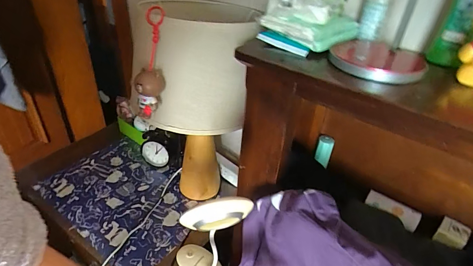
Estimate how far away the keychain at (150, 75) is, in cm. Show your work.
Opposite edges: (150, 7), (150, 119)
Actual size ≈ 19.9 cm
Size in the image = 119 - 7 = 112 px
Focal length ≈ 290 px
Distance from the camera = focal length × actual size / size in the image = 290 × 19.9 / 112 = 51.5 cm
